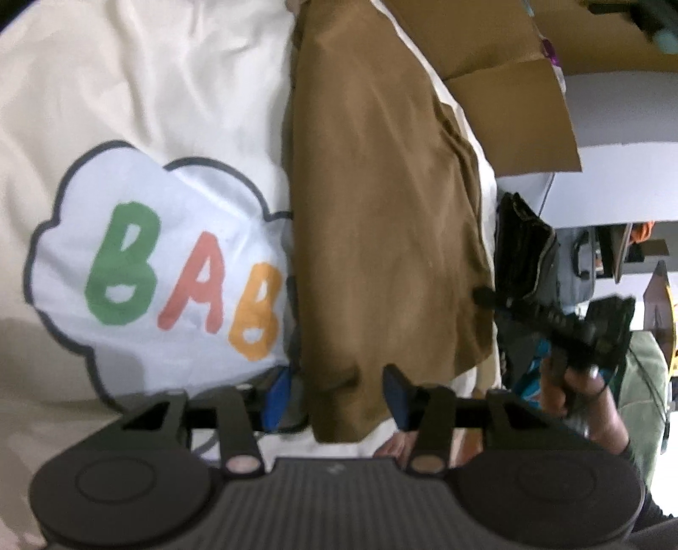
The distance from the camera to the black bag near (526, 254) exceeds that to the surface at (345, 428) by 28.5 centimetres.
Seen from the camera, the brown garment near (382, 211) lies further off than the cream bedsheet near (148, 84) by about 9.4 centimetres.
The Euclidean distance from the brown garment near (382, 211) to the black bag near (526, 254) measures 37.6 centimetres.
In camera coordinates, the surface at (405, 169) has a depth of 21.1 centimetres.
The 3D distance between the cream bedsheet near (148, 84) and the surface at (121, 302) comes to 9.9 centimetres.
